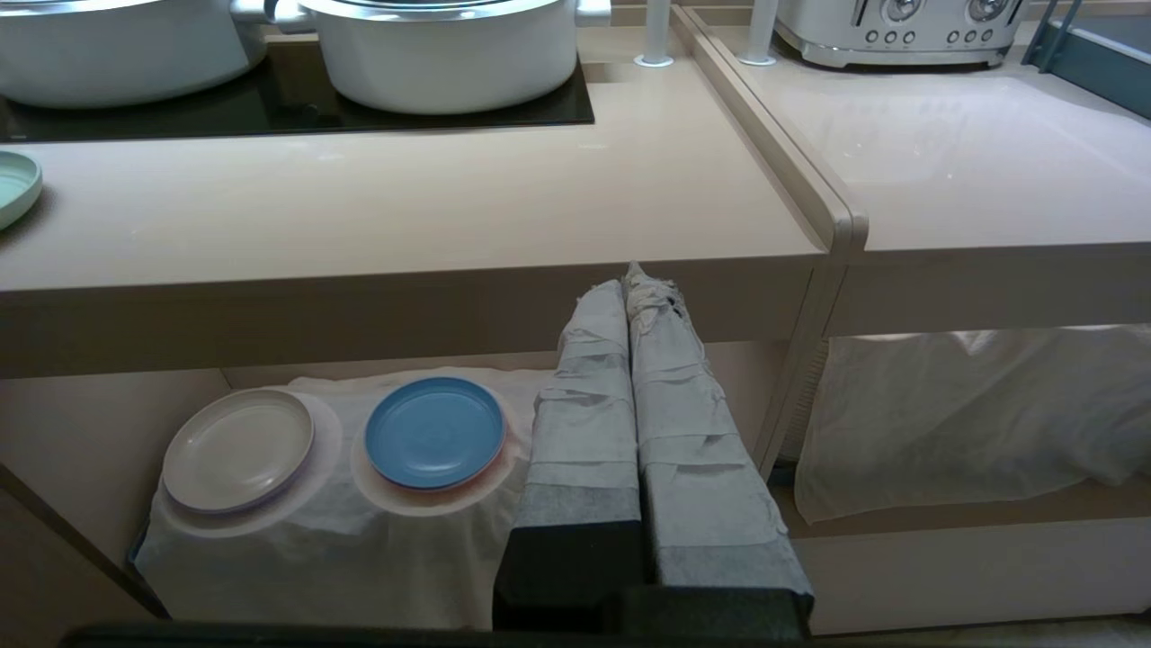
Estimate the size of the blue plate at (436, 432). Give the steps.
Actual span ~ 19.5 cm
Opposite edges: (365, 439), (503, 427)
Span in pixels = sqrt((503 - 365)**2 + (439 - 427)**2) = 139 px
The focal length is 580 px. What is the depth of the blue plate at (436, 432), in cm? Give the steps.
Distance = focal length * actual span / span in pixels = 580 * 19.5 / 139 = 81.4 cm
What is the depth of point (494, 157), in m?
0.599
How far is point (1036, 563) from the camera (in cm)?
91.4
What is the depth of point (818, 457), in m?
0.828
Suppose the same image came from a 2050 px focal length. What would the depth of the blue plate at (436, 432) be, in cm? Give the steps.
Distance = focal length * actual span / span in pixels = 2050 * 19.5 / 139 = 287.6 cm
